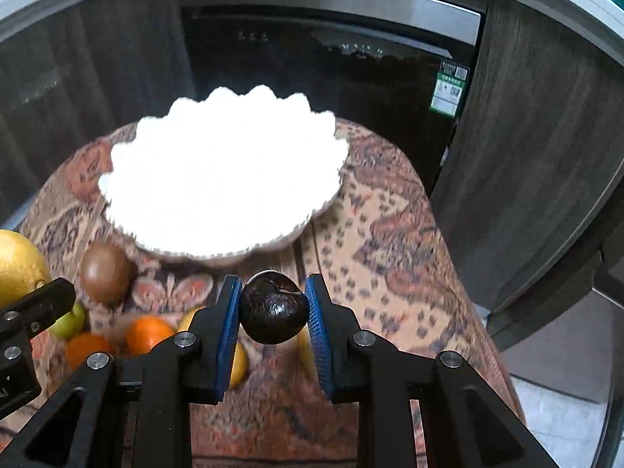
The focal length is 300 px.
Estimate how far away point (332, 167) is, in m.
0.31
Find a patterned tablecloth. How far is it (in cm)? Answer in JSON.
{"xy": [388, 239], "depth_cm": 30.0}
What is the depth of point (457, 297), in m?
0.26
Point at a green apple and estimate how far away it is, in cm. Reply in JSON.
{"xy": [70, 321], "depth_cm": 22.0}
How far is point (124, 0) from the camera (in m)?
0.45
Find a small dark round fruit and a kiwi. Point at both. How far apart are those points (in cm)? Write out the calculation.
Small dark round fruit: pixel (273, 314), depth ≈ 10.5 cm
Kiwi: pixel (107, 273), depth ≈ 24.4 cm
Difference across the image ≈ 16.0 cm
Depth difference = 24.4 − 10.5 = 13.9 cm
Straight-line distance = √(difference across the image² + depth difference²) = √(16.0² + 13.9²) = 21.2 cm
